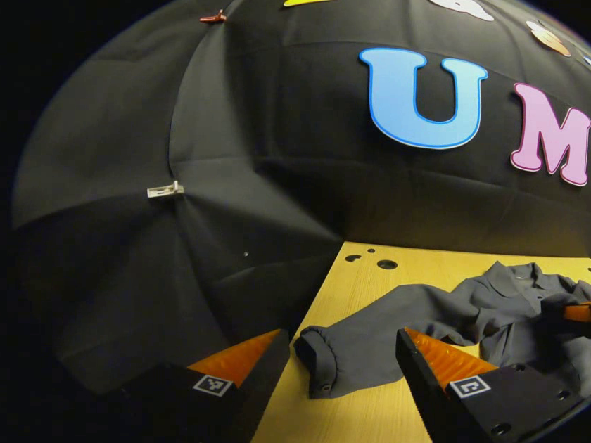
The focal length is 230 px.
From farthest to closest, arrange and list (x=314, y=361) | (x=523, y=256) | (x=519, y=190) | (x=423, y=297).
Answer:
(x=523, y=256) > (x=519, y=190) > (x=423, y=297) > (x=314, y=361)

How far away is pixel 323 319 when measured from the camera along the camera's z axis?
36.2 centimetres

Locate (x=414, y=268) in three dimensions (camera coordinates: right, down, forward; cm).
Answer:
(30.4, 14.0, 51.0)

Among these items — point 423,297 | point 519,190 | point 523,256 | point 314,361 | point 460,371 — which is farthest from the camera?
point 523,256

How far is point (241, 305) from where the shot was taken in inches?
24.38

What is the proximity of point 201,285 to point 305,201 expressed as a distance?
39.6 cm

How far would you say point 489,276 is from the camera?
1.286 ft

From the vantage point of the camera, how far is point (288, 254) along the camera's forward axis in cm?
67.8

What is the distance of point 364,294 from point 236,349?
377mm

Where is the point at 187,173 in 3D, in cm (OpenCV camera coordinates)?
(-28.3, -14.0, 52.4)

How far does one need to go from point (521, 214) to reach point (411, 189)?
0.373 m

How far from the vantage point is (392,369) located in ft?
0.706

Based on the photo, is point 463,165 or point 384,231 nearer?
point 463,165

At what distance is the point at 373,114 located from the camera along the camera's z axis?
18.04 inches

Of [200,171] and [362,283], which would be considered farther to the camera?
[200,171]

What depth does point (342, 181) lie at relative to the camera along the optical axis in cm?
58.1

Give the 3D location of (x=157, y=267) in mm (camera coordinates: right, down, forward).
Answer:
(-335, 114, 456)

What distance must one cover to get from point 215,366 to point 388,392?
238mm

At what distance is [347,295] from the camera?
0.434m

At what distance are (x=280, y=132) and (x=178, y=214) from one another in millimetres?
352

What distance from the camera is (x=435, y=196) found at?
1.676 ft

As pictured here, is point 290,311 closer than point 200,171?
No

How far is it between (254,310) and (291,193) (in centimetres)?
41.4
